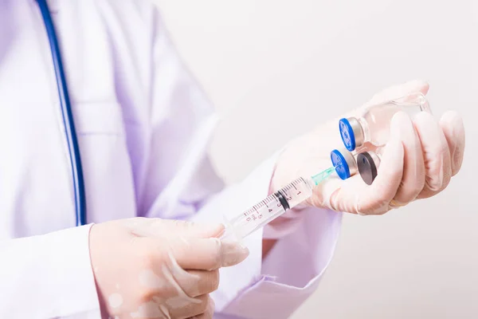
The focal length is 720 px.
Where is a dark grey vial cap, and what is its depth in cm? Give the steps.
Pixel: (366, 167)
Edges: (363, 152), (370, 184)
Size in the image = √((370 − 363)² + (184 − 152)²) = 33 px
Actual size ≈ 2.0 cm
Depth = focal length × actual size / size in the image = 720 × 2.0 / 33 = 43.6 cm
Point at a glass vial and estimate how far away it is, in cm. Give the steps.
Pixel: (379, 120)
Edges: (342, 139), (425, 97)
Size in the image = √((425 − 342)² + (139 − 97)²) = 93 px
Actual size ≈ 5.8 cm
Depth = focal length × actual size / size in the image = 720 × 5.8 / 93 = 44.9 cm
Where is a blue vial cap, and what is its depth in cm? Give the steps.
Pixel: (347, 134)
Edges: (342, 119), (351, 151)
Size in the image = √((351 − 342)² + (151 − 119)²) = 33 px
Actual size ≈ 2.0 cm
Depth = focal length × actual size / size in the image = 720 × 2.0 / 33 = 43.6 cm
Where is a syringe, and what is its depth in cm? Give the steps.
Pixel: (272, 206)
Edges: (221, 238), (334, 167)
Size in the image = √((334 − 221)² + (238 − 167)²) = 133 px
Actual size ≈ 8.6 cm
Depth = focal length × actual size / size in the image = 720 × 8.6 / 133 = 46.6 cm
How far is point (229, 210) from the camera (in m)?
0.52
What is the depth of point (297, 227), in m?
0.53
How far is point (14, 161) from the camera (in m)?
0.46
